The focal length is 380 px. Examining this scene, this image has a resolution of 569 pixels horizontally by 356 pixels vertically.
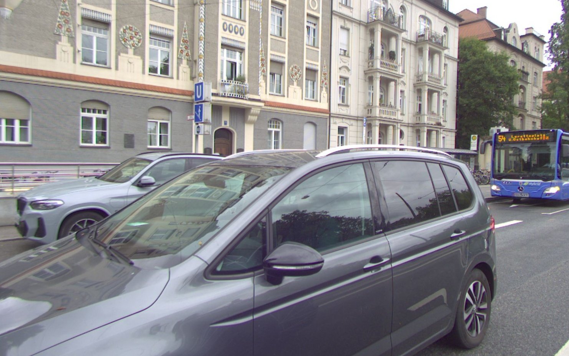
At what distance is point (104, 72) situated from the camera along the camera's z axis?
18256 mm

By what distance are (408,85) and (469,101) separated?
9.78 metres

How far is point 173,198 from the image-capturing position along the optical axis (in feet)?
9.64

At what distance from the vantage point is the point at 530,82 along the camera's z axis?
52667mm

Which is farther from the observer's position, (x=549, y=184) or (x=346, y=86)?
(x=346, y=86)

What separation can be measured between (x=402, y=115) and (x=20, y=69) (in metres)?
29.3

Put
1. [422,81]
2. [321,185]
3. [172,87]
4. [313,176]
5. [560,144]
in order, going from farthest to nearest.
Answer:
1. [422,81]
2. [172,87]
3. [560,144]
4. [321,185]
5. [313,176]

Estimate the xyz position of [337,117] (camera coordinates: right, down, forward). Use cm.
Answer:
(407, -445, 2927)

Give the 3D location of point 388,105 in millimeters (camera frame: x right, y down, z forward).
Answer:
(8700, -5817, 31616)

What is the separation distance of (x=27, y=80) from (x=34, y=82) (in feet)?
0.86

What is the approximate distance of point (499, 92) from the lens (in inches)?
1769

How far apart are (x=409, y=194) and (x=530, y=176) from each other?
14.2 metres

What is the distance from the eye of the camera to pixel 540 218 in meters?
11.0

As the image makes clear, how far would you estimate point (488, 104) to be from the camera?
4035 cm

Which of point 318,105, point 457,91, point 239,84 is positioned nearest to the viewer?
point 239,84

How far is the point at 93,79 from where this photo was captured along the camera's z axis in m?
17.8

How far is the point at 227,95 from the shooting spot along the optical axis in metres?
21.7

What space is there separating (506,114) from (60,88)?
43019 mm

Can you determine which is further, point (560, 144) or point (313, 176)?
point (560, 144)

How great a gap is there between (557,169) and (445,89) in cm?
2782

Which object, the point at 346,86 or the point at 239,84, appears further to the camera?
the point at 346,86

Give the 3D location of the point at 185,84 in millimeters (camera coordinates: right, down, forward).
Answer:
(-5506, -4972, 20948)

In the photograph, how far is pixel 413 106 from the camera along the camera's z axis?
36112mm
